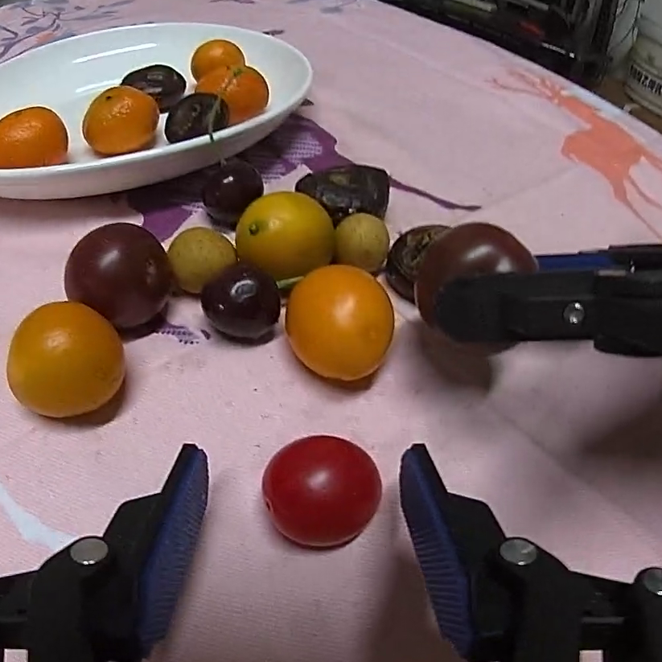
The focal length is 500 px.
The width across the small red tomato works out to 3.0 centimeters.
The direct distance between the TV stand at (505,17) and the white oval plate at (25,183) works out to 122.1 centimeters.
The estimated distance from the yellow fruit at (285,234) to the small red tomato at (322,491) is 9.3 centimeters.
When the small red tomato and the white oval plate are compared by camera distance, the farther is the white oval plate.
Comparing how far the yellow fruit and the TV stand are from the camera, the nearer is the yellow fruit.
